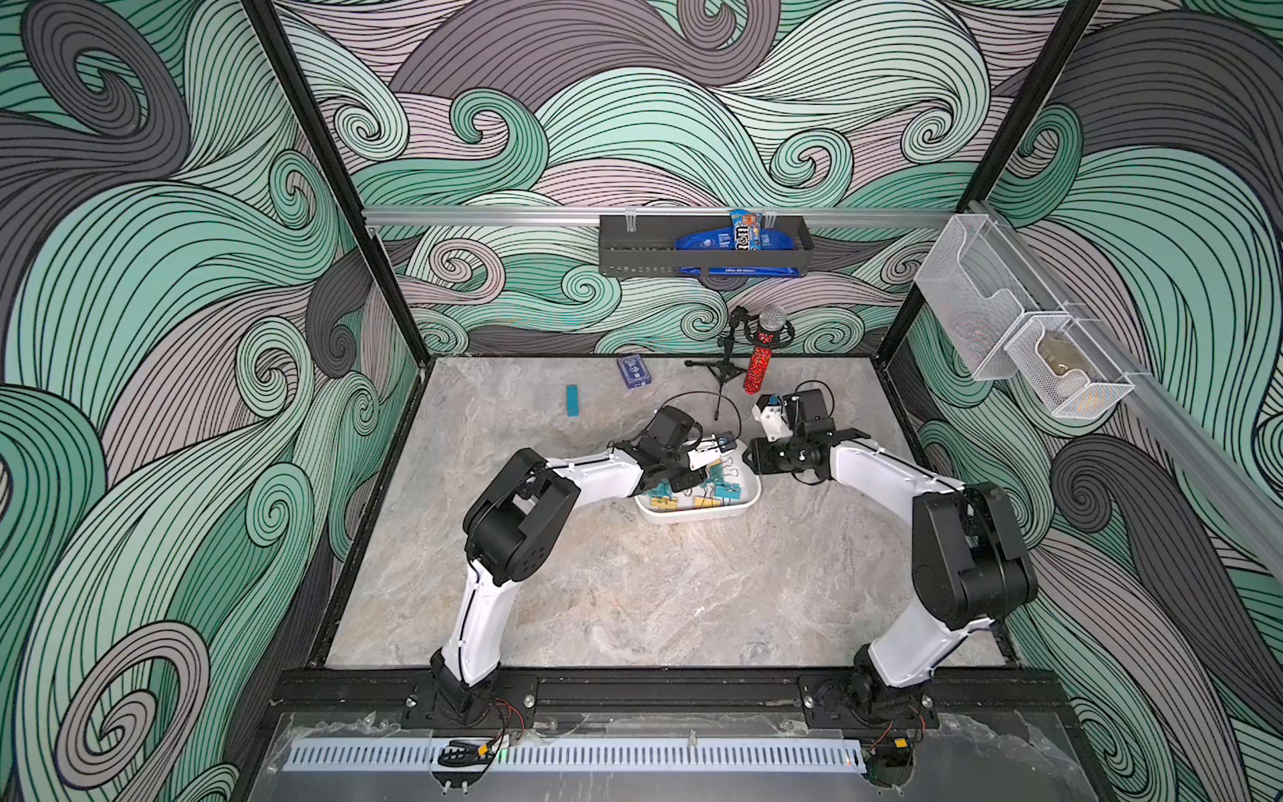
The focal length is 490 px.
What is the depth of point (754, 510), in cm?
96.2
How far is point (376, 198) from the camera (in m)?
0.964
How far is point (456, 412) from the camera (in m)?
1.133
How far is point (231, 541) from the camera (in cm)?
68.2
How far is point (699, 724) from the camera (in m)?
0.735
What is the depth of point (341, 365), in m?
0.946
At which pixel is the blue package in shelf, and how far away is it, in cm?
(712, 238), 94.9 cm
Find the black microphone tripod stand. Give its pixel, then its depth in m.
(743, 327), 0.972 m
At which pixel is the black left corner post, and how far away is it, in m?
(264, 13), 0.714 m
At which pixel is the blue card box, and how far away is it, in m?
(635, 373), 1.180 m
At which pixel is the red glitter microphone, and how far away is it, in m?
(772, 321), 0.924 m
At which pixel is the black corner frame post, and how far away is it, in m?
(1062, 41), 0.742 m
